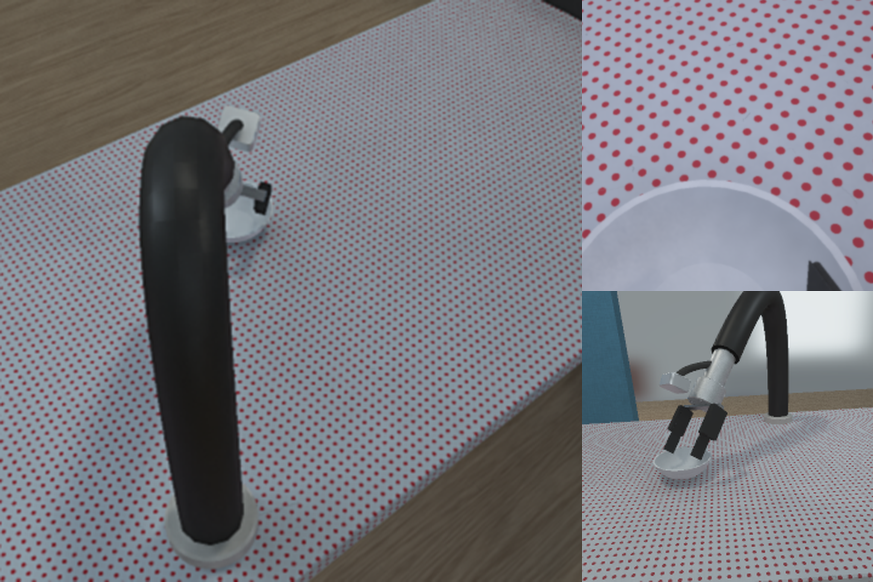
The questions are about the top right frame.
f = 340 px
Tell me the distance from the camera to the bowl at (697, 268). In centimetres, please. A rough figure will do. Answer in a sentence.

The camera is separated from the bowl at (697, 268) by 15 cm.

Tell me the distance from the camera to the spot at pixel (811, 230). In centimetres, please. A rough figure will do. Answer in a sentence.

The camera is separated from the spot at pixel (811, 230) by 13 cm.

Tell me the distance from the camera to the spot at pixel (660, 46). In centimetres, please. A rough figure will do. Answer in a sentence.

The camera is separated from the spot at pixel (660, 46) by 23 cm.

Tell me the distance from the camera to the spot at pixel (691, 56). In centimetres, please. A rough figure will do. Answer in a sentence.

The camera is separated from the spot at pixel (691, 56) by 22 cm.

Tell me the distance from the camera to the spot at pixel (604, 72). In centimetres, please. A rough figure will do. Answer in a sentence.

The camera is separated from the spot at pixel (604, 72) by 22 cm.

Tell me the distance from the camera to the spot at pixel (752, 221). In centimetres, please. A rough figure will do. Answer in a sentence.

The camera is separated from the spot at pixel (752, 221) by 14 cm.

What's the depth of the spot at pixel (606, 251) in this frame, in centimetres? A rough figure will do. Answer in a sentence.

The picture puts the spot at pixel (606, 251) at a depth of 13 cm.

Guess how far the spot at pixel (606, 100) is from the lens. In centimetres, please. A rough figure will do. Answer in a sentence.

The spot at pixel (606, 100) is at a depth of 21 cm.

